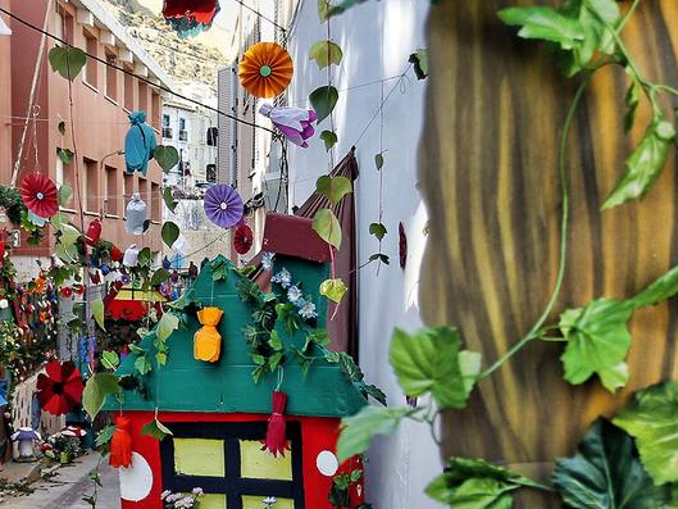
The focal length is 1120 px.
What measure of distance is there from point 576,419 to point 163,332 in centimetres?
429

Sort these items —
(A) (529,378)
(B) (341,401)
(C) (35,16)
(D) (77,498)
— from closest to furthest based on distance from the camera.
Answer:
(A) (529,378) < (B) (341,401) < (D) (77,498) < (C) (35,16)

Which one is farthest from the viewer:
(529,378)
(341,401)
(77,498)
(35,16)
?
(35,16)

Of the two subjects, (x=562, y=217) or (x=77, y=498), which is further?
(x=77, y=498)

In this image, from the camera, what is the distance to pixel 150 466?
5.68 meters

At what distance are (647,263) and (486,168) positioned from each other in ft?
0.73

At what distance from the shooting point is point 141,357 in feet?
18.7

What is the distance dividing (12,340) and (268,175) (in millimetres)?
6205

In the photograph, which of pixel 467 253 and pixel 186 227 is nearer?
pixel 467 253

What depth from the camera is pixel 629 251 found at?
1.44 m

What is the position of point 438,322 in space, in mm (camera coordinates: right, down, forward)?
(122, 88, 1459)

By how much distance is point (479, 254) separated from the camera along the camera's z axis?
1.44 metres

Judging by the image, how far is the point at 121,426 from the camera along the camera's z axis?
5.73 meters

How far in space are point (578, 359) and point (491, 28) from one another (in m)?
0.41

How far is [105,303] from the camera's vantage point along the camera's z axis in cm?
1646

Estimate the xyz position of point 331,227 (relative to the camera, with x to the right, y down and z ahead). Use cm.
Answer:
(-4, -10, 457)

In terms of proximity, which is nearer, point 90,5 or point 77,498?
point 77,498

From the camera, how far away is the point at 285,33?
28.3 feet

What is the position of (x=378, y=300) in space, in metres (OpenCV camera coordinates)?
(0.17, 0.21, 5.09)

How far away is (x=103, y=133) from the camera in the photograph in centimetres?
2482

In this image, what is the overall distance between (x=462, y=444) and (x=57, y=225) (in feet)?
17.3

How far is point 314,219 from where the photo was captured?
472 centimetres

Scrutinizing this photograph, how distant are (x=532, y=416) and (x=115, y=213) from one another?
2698 cm
